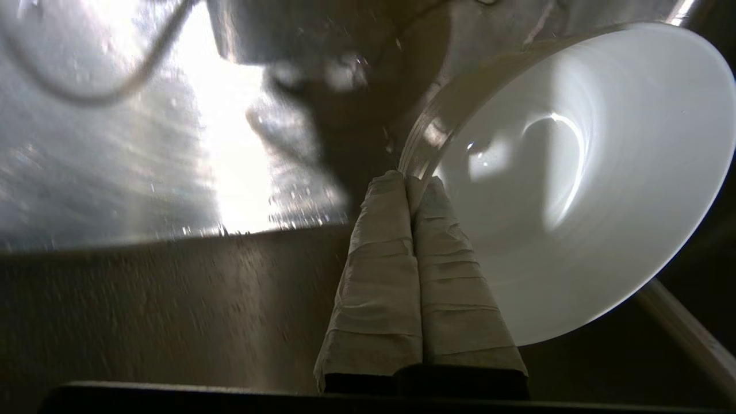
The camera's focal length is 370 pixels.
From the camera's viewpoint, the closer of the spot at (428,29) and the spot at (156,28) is the spot at (156,28).
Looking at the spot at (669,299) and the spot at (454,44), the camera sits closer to the spot at (454,44).
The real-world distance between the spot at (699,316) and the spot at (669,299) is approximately 19 mm.
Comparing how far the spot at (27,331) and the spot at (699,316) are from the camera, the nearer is the spot at (27,331).
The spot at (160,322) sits 215 mm from the camera.
